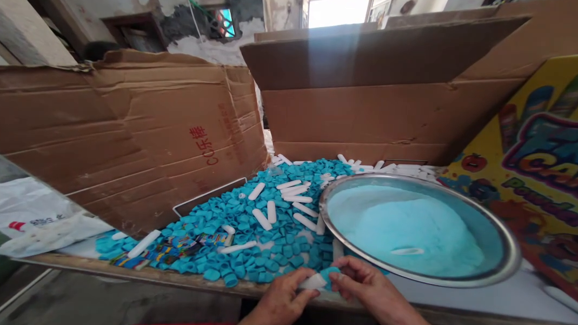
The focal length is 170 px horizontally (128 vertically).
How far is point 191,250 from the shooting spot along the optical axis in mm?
376

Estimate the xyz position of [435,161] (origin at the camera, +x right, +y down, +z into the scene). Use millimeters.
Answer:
(571, 0, 698)

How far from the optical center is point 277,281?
0.860 feet

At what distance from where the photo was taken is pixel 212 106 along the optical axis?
1.331 feet

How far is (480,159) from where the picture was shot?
0.508 metres

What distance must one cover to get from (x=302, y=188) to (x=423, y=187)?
14.08 inches

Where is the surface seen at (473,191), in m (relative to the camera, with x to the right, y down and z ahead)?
(0.544, 0.118, 0.524)

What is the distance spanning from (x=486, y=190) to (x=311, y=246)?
0.524m

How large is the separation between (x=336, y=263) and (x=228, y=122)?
18.63 inches

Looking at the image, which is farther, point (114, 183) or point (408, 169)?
point (408, 169)

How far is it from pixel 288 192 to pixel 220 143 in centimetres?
27.7

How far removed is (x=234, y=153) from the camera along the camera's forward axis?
508 millimetres

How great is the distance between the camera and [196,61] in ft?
1.184

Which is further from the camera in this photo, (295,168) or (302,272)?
(295,168)

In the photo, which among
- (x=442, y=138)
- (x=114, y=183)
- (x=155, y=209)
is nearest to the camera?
(x=114, y=183)

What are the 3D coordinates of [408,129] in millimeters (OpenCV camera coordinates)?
(380, -138, 577)

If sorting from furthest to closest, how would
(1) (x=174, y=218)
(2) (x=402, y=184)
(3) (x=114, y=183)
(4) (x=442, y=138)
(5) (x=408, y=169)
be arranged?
(5) (x=408, y=169)
(4) (x=442, y=138)
(2) (x=402, y=184)
(1) (x=174, y=218)
(3) (x=114, y=183)

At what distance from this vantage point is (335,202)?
0.480m

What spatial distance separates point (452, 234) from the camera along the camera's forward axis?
0.391 m

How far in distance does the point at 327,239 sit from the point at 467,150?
551 millimetres

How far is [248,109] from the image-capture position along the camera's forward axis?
547mm

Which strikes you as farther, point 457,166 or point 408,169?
point 408,169

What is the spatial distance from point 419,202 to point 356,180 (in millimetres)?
178
